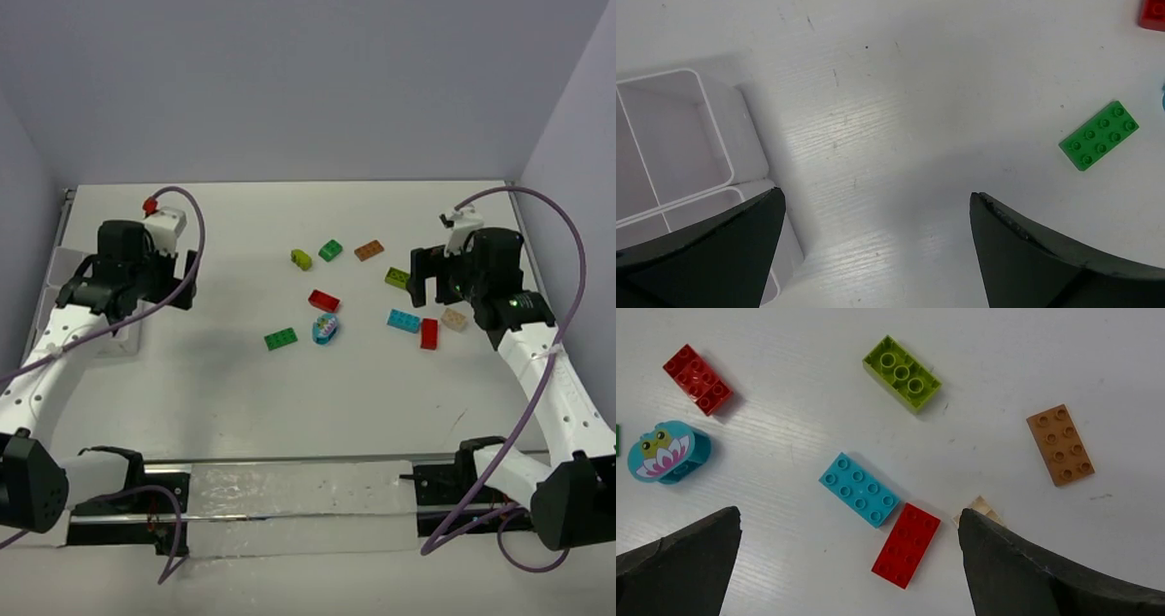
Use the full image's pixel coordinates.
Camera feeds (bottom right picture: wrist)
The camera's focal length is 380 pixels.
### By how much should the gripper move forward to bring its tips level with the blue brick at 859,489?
For the fingertips to be even with the blue brick at 859,489, the arm must advance 10.8 centimeters.

